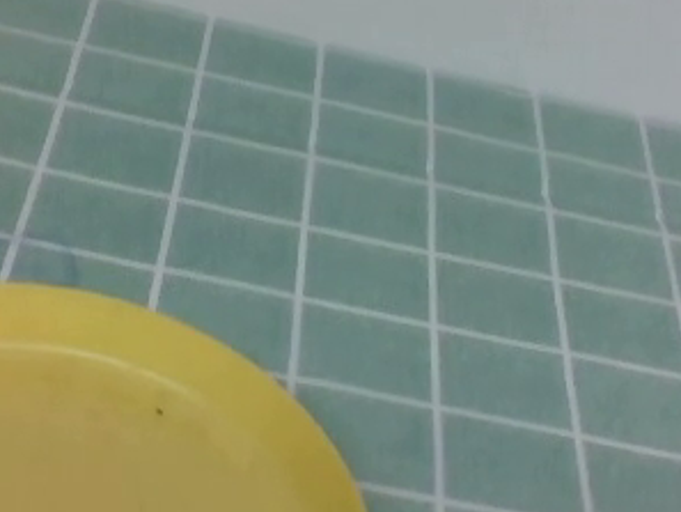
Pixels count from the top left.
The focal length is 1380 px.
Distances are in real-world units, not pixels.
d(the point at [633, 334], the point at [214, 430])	17.8 cm
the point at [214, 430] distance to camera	41.8 cm
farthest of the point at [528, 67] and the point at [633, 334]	the point at [528, 67]
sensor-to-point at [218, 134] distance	54.4 cm
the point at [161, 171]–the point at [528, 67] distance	18.5 cm
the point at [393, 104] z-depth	59.1 cm
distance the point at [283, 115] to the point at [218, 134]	3.3 cm
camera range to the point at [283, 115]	56.5 cm
